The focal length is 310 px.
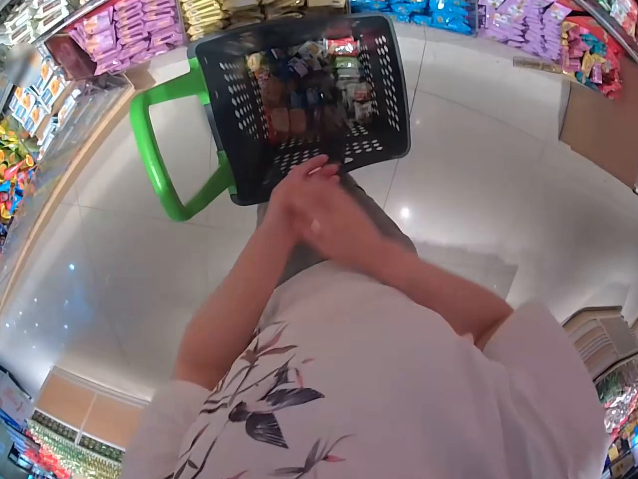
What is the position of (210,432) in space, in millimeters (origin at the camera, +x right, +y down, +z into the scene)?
(-72, 137, 172)

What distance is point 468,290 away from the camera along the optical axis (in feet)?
1.217

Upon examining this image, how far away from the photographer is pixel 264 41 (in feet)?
2.275

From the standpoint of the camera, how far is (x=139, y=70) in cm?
88.4

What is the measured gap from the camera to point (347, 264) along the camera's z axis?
39.7 centimetres

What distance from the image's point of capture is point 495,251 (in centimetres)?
165.7

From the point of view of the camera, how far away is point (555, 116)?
3.485 feet

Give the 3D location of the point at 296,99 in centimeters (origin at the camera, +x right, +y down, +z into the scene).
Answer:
(-6.3, -43.7, 87.9)

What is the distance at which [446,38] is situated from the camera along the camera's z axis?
0.932 m

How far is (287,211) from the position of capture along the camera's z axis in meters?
0.389

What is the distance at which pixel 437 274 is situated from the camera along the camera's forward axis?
37.6 centimetres
